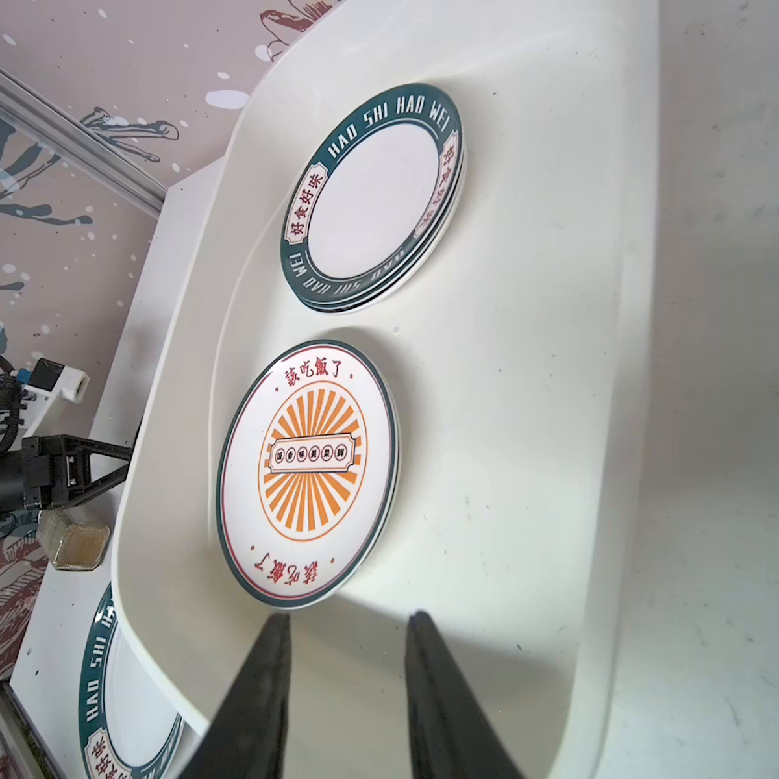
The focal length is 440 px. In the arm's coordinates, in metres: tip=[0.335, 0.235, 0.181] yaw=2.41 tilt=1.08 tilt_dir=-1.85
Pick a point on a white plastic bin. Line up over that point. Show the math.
White plastic bin: at (535, 404)
Going straight down, the gripper lands at: (561, 624)
Gap right in the picture ≈ 0.006 m, after correcting for the viewing angle (in raw pixels, the point is left of the landing spot)
Gap up in the picture ≈ 0.104 m
Picture right, in the arm's axes = (cos(yaw), sin(yaw)) = (cos(2.41), sin(2.41)) = (-0.744, 0.668)
Picture up, in the arm's axes = (-sin(yaw), cos(yaw)) = (-0.668, -0.744)
Move = gap right × picture right + gap up × picture up = 0.006 × (-0.744, 0.668) + 0.104 × (-0.668, -0.744) = (-0.074, -0.073) m
Goal = tip + move = (0.335, 0.235) + (-0.074, -0.073) = (0.261, 0.162) m
Length of the move = √((-0.074)² + (-0.073)²) = 0.104 m
Lined up already (within 0.02 m)? 0.104 ≥ 0.02, so no
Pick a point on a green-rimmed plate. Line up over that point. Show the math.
Green-rimmed plate: at (110, 681)
Going straight down, the gripper lands at: (561, 624)
Gap right in the picture ≈ -0.413 m
Gap up in the picture ≈ -0.054 m
Picture right, in the arm's axes = (cos(yaw), sin(yaw)) = (cos(2.41), sin(2.41)) = (-0.744, 0.668)
Picture up, in the arm's axes = (-sin(yaw), cos(yaw)) = (-0.668, -0.744)
Move = gap right × picture right + gap up × picture up = -0.413 × (-0.744, 0.668) + (-0.054) × (-0.668, -0.744) = (0.343, -0.236) m
Goal = tip + move = (0.335, 0.235) + (0.343, -0.236) = (0.678, -0.001) m
Length of the move = √(0.343² + (-0.236)²) = 0.416 m
Lined up already (within 0.02 m)? 0.416 ≥ 0.02, so no
